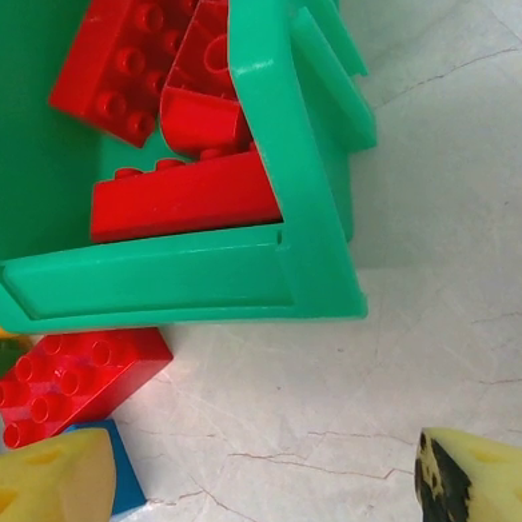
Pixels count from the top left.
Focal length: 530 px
Taking the red brick at 82,383 as reference, the green bin at 168,286 appears on the right side in the photo.
Vertical direction of the green bin at 168,286 from the red brick at 82,383 in the frame: up
